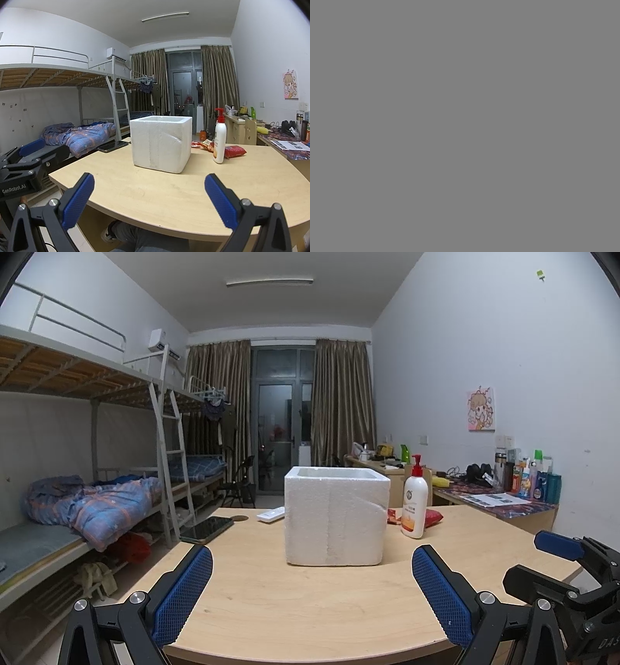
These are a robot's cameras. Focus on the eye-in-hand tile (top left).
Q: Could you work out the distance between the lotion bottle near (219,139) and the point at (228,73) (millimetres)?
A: 3555
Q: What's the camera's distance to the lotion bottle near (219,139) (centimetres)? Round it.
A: 42
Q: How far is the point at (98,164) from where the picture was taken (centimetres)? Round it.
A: 45
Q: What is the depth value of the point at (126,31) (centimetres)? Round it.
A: 290
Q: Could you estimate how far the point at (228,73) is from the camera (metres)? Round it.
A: 3.06
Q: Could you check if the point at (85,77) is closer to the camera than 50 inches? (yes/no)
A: no
